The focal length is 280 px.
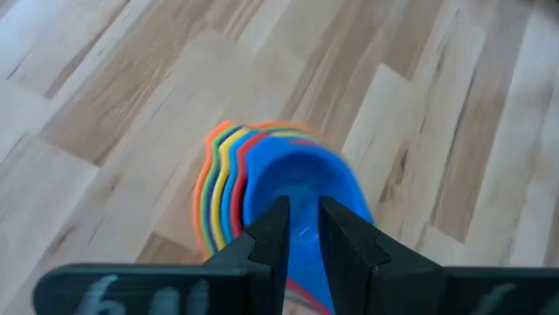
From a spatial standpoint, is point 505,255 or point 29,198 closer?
point 29,198

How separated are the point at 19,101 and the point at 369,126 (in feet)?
0.75

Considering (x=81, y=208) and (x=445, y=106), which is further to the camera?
(x=445, y=106)

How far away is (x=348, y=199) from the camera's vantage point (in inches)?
5.15

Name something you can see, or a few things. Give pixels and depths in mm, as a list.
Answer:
- blue cup [300, 189]: 135 mm

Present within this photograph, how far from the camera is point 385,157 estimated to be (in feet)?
0.73

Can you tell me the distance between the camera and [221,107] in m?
0.19

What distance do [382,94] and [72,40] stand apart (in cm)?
22.0

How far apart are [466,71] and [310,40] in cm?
15.8

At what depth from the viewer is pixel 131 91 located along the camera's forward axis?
0.18 m

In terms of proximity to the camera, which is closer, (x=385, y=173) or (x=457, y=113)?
(x=385, y=173)

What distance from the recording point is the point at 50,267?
15.3 cm

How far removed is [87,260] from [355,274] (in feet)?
0.52

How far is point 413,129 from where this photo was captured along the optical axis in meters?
0.24

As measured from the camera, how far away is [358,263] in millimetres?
65

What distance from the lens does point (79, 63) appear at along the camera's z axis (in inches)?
6.74

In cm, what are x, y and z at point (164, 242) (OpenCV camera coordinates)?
(-7.1, 5.0, 17.1)

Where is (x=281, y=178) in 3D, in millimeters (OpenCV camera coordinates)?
(0, 9, 128)
